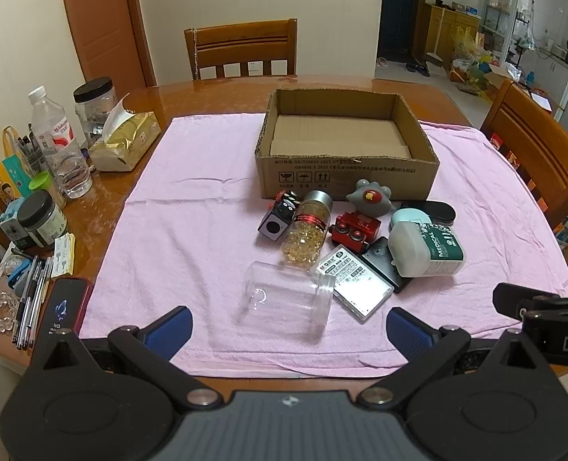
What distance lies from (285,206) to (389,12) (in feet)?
13.149

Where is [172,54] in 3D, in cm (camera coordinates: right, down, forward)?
(-89.0, -140.1, 194.4)

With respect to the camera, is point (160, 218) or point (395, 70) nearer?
point (160, 218)

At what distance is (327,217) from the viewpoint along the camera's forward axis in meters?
0.364

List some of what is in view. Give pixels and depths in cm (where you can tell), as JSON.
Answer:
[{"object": "tissue pack", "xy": [127, 142], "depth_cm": 47.6}, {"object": "red toy car", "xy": [354, 230], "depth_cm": 36.0}, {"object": "clear empty jar", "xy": [285, 295]}, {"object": "pink cloth", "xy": [181, 217], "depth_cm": 41.5}, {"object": "grey toy", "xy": [370, 199], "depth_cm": 33.5}, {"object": "flat plastic case", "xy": [354, 281], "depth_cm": 32.9}]

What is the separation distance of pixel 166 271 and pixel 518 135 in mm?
807

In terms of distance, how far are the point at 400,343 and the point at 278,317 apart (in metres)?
0.211

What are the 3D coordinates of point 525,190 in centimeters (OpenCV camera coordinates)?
(47.4, -8.3, 43.9)

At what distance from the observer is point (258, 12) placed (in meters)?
1.712

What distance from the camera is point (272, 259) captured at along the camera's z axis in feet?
1.200

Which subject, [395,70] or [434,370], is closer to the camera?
[434,370]

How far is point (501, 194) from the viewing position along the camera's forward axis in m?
0.429

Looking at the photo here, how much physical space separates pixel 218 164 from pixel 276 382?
36.1 centimetres

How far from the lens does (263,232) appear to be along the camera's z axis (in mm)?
371

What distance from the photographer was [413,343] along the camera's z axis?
10.5cm

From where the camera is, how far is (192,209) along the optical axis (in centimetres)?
42.4

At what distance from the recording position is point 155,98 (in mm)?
717

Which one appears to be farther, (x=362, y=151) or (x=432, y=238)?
(x=362, y=151)
